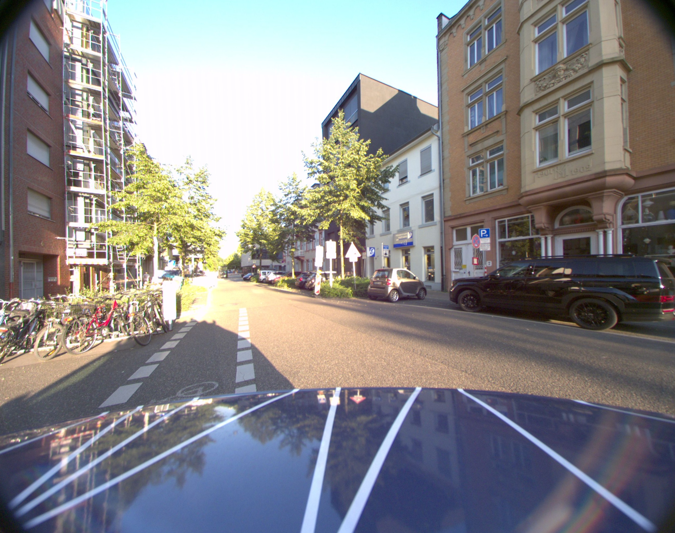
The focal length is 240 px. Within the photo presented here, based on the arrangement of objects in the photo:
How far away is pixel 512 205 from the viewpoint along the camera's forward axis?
11.1 meters

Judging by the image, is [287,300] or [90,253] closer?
[287,300]

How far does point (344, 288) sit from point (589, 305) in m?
9.89

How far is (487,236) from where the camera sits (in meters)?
10.4

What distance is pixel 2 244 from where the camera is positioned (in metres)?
9.54

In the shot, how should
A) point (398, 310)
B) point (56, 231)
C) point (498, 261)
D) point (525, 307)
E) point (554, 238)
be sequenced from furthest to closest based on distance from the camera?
point (56, 231), point (498, 261), point (554, 238), point (398, 310), point (525, 307)

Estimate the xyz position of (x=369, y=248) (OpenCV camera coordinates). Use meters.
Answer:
(2.60, -1.69, 19.91)

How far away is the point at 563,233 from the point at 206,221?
21438 millimetres

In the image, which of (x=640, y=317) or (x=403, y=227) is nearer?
(x=640, y=317)

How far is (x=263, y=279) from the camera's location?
1290 inches

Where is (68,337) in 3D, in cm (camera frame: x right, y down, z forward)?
(-505, 128, 442)

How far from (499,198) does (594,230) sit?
3.89 meters

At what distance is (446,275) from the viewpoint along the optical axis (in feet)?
47.4

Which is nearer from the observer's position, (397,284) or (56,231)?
(397,284)

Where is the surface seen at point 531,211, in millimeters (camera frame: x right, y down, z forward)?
(7919, -2345, 9726)

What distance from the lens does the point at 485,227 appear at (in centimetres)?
1242

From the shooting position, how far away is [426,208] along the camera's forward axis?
1599 centimetres

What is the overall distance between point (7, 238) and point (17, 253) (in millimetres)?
847

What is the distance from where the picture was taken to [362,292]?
12.7 metres

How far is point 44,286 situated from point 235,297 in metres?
9.69

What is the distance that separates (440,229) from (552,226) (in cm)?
572

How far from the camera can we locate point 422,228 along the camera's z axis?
1604 cm

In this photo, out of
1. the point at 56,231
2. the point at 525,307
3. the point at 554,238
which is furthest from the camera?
the point at 56,231
